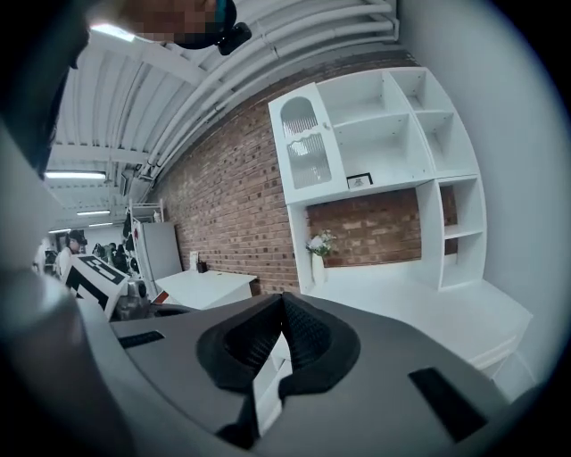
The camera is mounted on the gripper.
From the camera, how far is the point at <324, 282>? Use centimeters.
About 77.2 cm from the camera.

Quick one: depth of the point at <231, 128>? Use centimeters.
That's 117.3 cm.

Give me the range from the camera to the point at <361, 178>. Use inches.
It's about 26.8 in away.

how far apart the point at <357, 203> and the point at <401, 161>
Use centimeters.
Best guess: 36.6 cm.

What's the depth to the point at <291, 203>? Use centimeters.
Roughly 64.9 cm from the viewpoint.

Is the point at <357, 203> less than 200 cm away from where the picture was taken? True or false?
true

